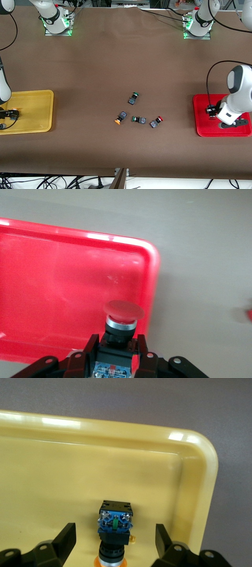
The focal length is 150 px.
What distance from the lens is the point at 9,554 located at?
0.099 m

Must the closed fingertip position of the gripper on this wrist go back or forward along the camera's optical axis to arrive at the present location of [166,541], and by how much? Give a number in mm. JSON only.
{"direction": "back", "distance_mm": 46}

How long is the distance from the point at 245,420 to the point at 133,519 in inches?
6.77

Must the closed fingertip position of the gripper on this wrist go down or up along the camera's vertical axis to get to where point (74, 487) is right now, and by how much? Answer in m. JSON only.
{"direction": "up", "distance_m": 0.042}

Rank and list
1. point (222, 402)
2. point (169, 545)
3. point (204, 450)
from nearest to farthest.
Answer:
point (169, 545) → point (204, 450) → point (222, 402)

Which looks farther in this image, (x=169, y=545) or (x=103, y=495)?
(x=103, y=495)

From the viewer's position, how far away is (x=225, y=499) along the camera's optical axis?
0.615 feet

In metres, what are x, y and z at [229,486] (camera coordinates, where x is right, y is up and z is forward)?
(0.125, -0.016, 0.184)

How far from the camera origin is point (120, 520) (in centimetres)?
15.6

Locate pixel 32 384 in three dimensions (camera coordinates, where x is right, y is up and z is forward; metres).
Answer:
(-0.097, 0.090, 0.155)

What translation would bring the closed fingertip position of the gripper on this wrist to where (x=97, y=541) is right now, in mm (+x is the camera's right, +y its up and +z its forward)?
(-27, -27, 29)

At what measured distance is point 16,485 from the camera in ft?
0.568

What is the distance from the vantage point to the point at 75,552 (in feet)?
0.638

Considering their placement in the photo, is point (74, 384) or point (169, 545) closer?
point (169, 545)

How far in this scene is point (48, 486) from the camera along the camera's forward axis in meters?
0.175

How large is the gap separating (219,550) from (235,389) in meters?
0.197

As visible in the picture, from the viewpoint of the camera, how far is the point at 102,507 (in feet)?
0.539

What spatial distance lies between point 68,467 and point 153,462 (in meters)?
0.096

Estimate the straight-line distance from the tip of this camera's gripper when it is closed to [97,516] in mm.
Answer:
34

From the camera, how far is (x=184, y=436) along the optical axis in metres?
0.142

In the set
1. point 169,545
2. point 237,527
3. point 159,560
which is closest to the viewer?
point 159,560

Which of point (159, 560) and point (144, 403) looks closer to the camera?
point (159, 560)

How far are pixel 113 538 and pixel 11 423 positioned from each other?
144 mm

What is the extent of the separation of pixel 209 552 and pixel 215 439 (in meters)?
0.126

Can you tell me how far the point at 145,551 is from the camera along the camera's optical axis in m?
0.198

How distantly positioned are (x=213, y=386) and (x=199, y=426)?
0.042 meters

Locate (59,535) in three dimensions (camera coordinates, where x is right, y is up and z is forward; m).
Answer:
(-0.056, -0.052, 0.126)
